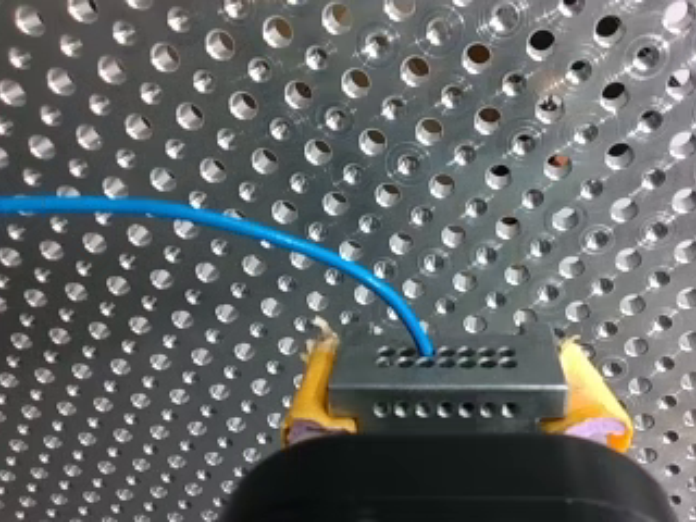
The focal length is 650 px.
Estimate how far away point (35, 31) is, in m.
0.215
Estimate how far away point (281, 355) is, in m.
0.278
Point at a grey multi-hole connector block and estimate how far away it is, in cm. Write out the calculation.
Position in the image: (488, 386)
Edge pixels: (331, 380), (564, 380)
Apparent size = 564 - 331 = 233 px
Physical size ≈ 4.0 cm
Depth = focal length * physical size / apparent size = 650 * 4.0 / 233 = 11.2 cm
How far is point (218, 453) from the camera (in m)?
0.321
